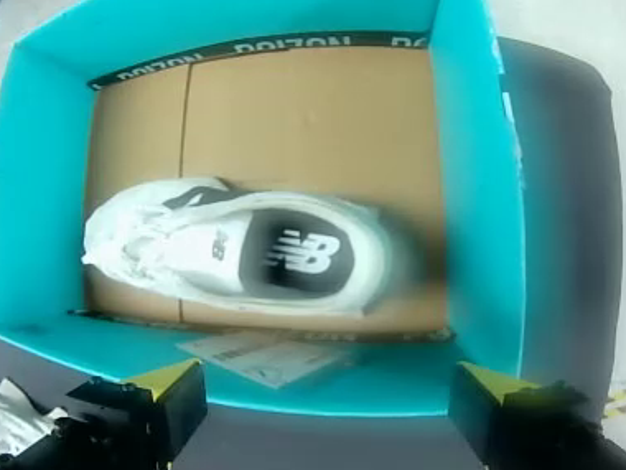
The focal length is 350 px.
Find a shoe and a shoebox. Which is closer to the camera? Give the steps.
Shoe: pixel (272, 253), depth ≈ 25.4 cm
Shoebox: pixel (323, 63), depth ≈ 30.5 cm
Depths: 25.4 < 30.5
Closer: shoe
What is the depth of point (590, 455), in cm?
4.2
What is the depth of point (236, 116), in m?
0.316
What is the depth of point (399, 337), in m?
0.294
